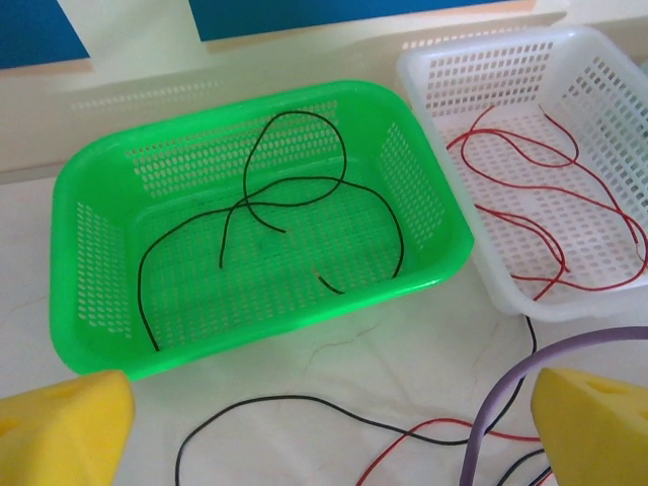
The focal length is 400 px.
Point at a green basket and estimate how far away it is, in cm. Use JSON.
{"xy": [143, 179], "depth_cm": 45.9}
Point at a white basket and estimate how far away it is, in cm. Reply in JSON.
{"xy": [568, 71], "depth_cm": 50.9}
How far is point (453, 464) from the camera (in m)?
0.350
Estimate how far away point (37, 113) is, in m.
0.484
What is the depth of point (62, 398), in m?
0.077
